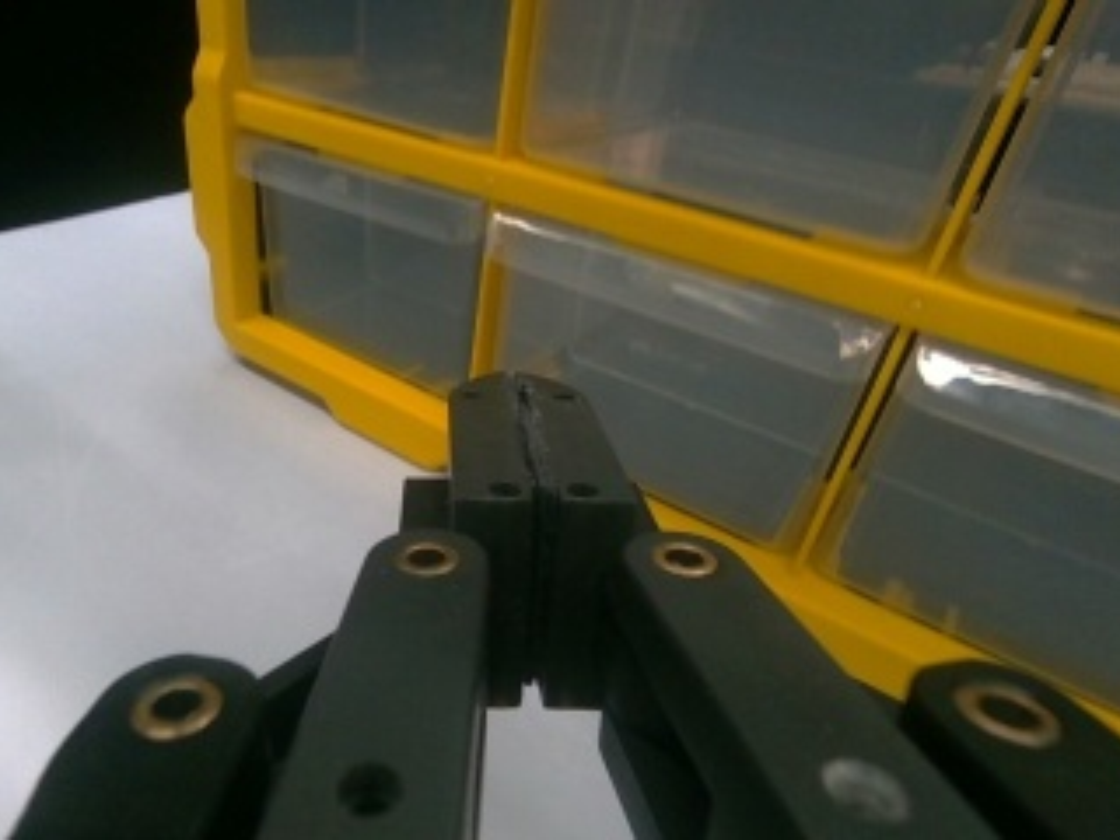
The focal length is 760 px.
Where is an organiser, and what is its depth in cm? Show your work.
Location: (722, 369)
Edges: (501, 334), (839, 437)
Size in the image = √((839 − 501)² + (437 − 334)²) = 353 px
Actual size ≈ 11.0 cm
Distance = focal length × actual size / size in the image = 760 × 11.0 / 353 = 23.7 cm
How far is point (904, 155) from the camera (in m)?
0.17
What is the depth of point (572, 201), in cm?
21.8
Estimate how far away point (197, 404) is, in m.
0.32
